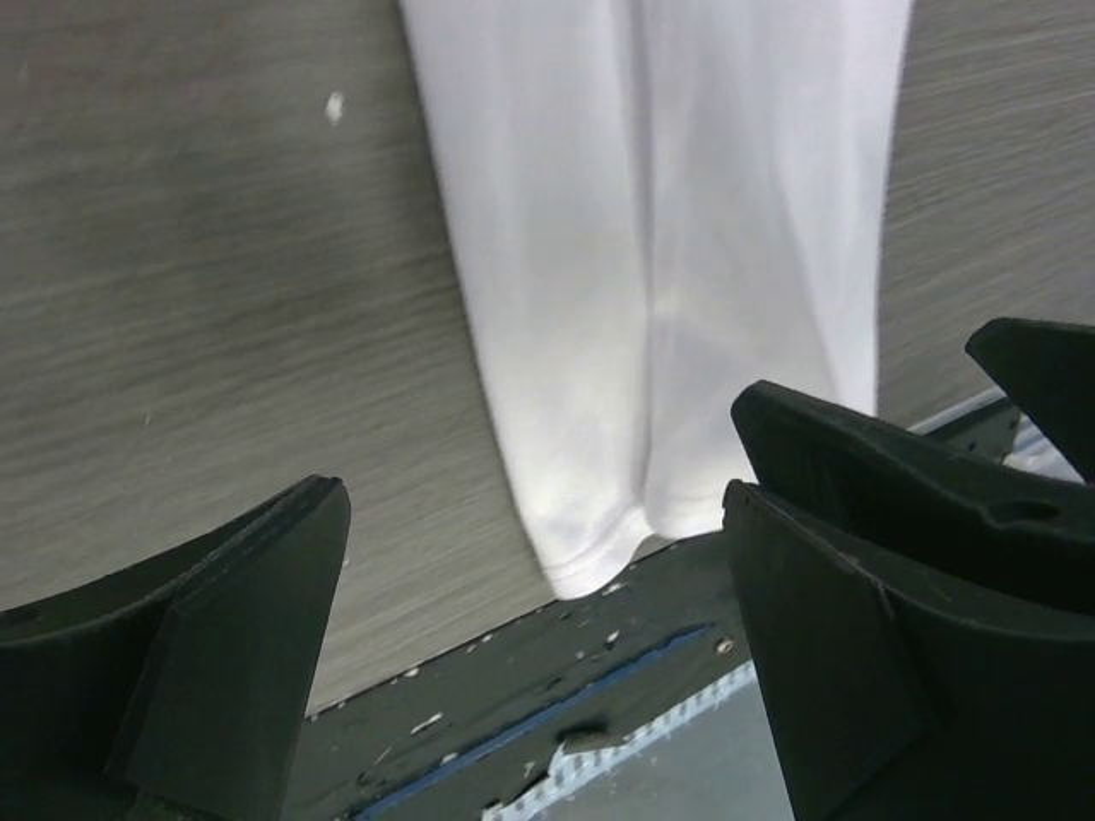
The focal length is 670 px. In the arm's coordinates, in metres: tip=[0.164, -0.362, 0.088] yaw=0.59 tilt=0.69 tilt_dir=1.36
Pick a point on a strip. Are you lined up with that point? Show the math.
Strip: at (627, 662)
Going straight down, the gripper lands at: (416, 391)
Gap right in the picture ≈ 0.092 m
Gap up in the picture ≈ -0.157 m
Picture right, in the arm's axes = (cos(yaw), sin(yaw)) = (cos(0.59), sin(0.59)) = (0.831, 0.556)
Picture up, in the arm's axes = (-sin(yaw), cos(yaw)) = (-0.556, 0.831)
Move = gap right * picture right + gap up * picture up = 0.092 * (0.831, 0.556) + (-0.157) * (-0.556, 0.831) = (0.164, -0.079) m
Goal = tip + move = (0.164, -0.362) + (0.164, -0.079) = (0.328, -0.441) m
Length of the move = sqrt(0.164^2 + (-0.079)^2) = 0.182 m
Lined up (within 0.02 m)? 0.182 >= 0.02, so no
